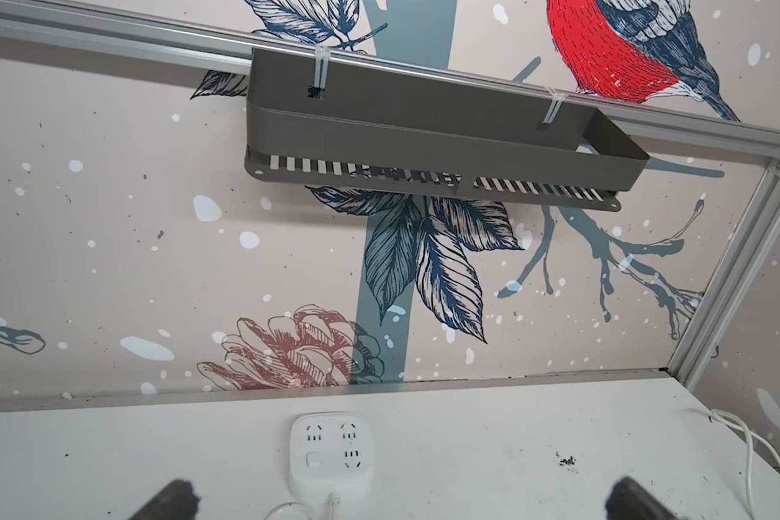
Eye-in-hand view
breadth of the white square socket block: 9.8 cm
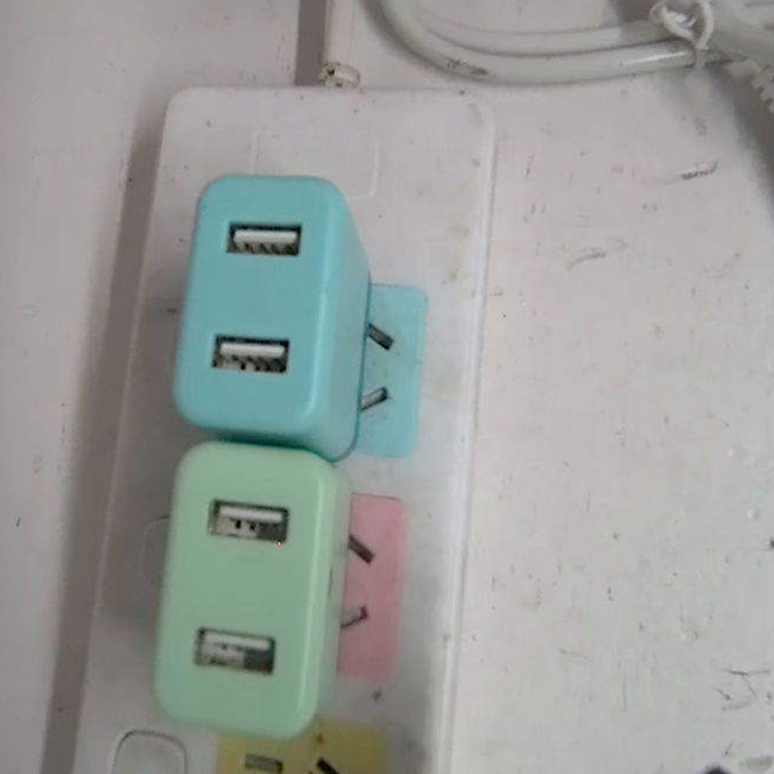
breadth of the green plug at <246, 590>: 2.8 cm
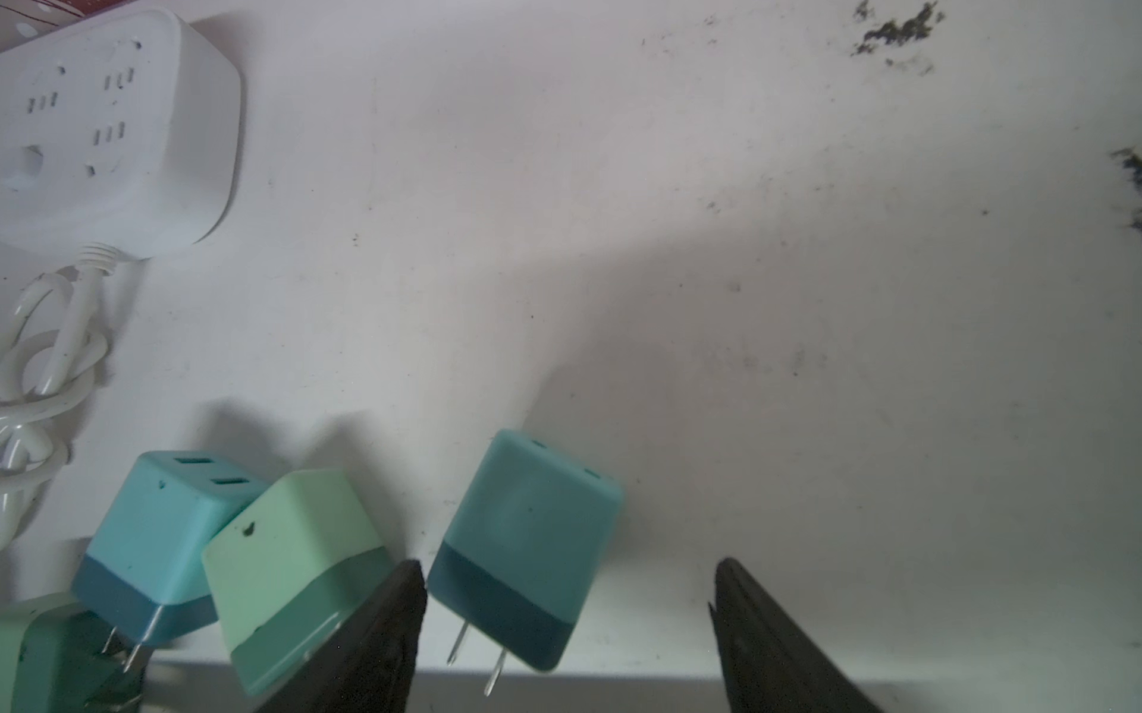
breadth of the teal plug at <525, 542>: 4.1 cm
